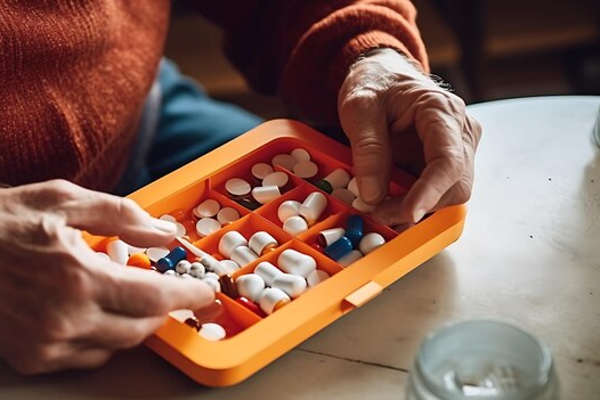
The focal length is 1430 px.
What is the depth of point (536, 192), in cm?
85.0
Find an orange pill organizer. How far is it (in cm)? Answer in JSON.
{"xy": [314, 301], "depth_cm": 73.9}
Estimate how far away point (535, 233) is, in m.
0.82
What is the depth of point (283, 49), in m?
1.01
